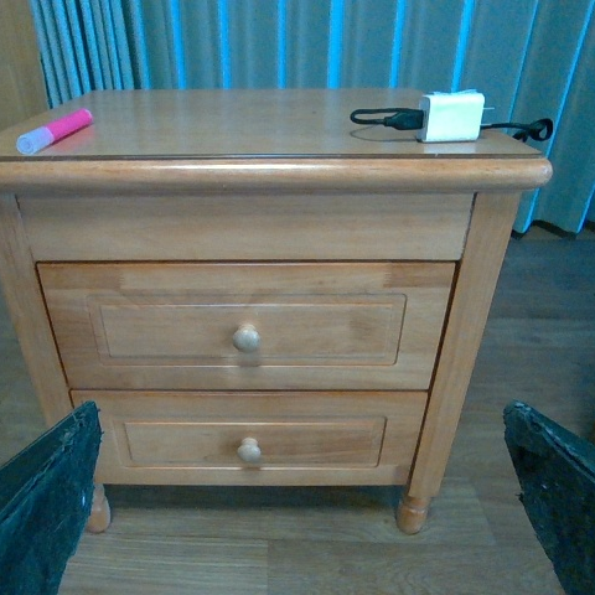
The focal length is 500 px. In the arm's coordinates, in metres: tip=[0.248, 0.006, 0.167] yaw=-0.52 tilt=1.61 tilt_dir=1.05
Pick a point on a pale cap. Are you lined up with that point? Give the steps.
Pale cap: pixel (35, 140)
Spot straight below the gripper: below the picture
Error right in the picture: about -0.185 m
Error up in the picture: about 0.335 m
Picture right, in the arm's axes = (cos(yaw), sin(yaw)) = (cos(-0.52), sin(-0.52)) = (0.868, -0.497)
Picture up, in the arm's axes = (-sin(yaw), cos(yaw)) = (0.497, 0.868)
Move = error right * picture right + error up * picture up = -0.185 * (0.868, -0.497) + 0.335 * (0.497, 0.868) = (0.006, 0.383) m
New position = tip + move = (0.248, 0.006) + (0.006, 0.383) = (0.254, 0.389) m
Distance to move = sqrt(0.006^2 + 0.383^2) = 0.383 m
Lined up (within 0.02 m)? 0.383 >= 0.02, so no
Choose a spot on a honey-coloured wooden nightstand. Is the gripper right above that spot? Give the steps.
Honey-coloured wooden nightstand: pixel (229, 228)
Spot straight below the gripper: below the picture
Error right in the picture: about -0.029 m
Error up in the picture: about 0.315 m
Picture right, in the arm's axes = (cos(yaw), sin(yaw)) = (cos(-0.52), sin(-0.52)) = (0.868, -0.497)
Picture up, in the arm's axes = (-sin(yaw), cos(yaw)) = (0.497, 0.868)
Move = error right * picture right + error up * picture up = -0.029 * (0.868, -0.497) + 0.315 * (0.497, 0.868) = (0.131, 0.288) m
New position = tip + move = (0.248, 0.006) + (0.131, 0.288) = (0.379, 0.294) m
Distance to move = sqrt(0.131^2 + 0.288^2) = 0.316 m
Lined up (within 0.02 m)? 0.316 >= 0.02, so no
